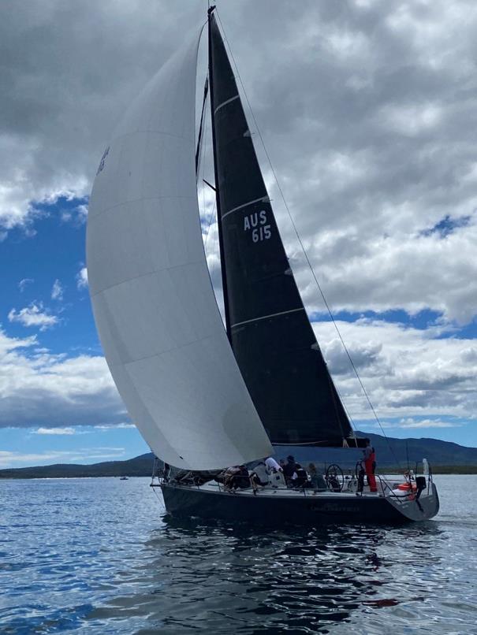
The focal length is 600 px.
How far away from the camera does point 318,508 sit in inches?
745

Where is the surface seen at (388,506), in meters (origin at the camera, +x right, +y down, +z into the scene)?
(4.61, 5.84, 18.62)

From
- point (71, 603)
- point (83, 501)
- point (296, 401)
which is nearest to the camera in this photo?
point (71, 603)

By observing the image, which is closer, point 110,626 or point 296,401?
point 110,626

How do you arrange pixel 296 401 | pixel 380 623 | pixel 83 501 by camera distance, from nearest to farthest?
pixel 380 623 < pixel 296 401 < pixel 83 501

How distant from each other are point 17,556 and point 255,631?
38.4 feet

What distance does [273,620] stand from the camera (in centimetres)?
960

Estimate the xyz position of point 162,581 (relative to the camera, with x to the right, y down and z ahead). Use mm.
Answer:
(-1629, 5694, 13016)

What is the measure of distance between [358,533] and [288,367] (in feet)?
21.6

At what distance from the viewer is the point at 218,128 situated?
84.2ft

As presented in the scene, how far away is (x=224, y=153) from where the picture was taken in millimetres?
25422

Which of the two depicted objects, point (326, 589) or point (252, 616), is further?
point (326, 589)

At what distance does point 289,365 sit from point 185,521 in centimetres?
744

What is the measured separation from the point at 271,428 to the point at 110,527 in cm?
984

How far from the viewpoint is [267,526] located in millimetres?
19609

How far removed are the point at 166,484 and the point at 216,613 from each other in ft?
48.8

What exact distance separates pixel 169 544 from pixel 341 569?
7.06 m

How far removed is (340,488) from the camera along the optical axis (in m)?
20.5

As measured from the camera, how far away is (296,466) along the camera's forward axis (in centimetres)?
2220

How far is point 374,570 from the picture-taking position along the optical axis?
43.9 ft

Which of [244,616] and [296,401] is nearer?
[244,616]

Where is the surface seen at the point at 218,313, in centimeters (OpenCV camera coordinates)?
(-64, -11, 1880)

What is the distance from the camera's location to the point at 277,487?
67.4 ft
